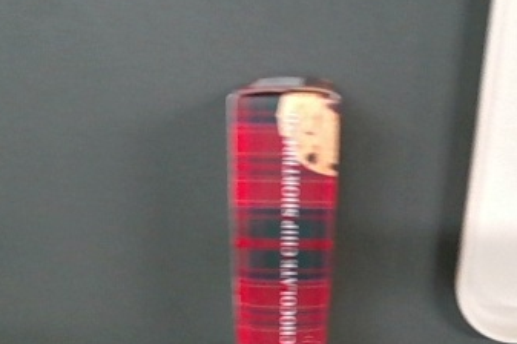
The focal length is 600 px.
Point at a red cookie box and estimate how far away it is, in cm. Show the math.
Pixel: (286, 317)
Edges: (235, 332), (327, 332)
Apparent size = 327 - 235 = 92 px
Actual size ~ 3.8 cm
Depth = focal length * actual size / apparent size = 600 * 3.8 / 92 = 24.8 cm
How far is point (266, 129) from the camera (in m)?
0.221
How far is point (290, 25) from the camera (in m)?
0.294
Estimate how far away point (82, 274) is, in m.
0.336
